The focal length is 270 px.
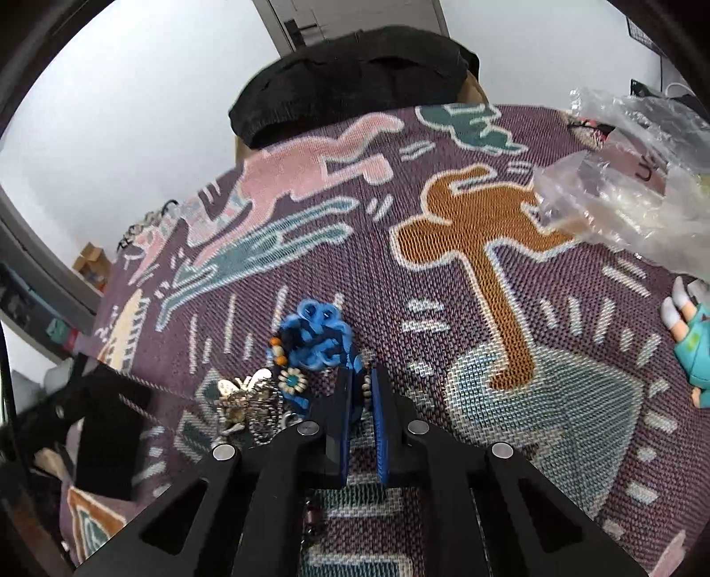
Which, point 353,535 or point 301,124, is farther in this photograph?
point 301,124

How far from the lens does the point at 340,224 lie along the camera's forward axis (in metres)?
0.212

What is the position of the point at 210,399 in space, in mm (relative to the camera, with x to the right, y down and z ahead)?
(-101, 64, 159)

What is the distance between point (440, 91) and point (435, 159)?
237 mm

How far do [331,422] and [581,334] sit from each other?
5.18 inches

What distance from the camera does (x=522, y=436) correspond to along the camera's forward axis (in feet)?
0.317

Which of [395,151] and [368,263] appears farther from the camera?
[395,151]

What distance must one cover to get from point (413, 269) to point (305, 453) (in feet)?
0.418

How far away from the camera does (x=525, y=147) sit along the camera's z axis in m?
0.208

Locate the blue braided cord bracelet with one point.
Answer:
(317, 333)

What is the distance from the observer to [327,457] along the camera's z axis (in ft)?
0.224

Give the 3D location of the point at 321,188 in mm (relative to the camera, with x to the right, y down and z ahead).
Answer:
(-38, -119, 259)

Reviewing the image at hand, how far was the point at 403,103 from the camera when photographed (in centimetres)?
35.1

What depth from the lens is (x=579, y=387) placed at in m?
0.097

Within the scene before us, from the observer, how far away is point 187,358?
0.187 meters

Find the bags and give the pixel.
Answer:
(630, 200)

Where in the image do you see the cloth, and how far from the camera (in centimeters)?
[510,311], 13.2 centimeters

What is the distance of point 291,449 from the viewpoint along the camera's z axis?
0.222 feet

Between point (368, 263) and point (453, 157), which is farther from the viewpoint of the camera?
point (453, 157)

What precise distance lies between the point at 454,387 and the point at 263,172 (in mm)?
307
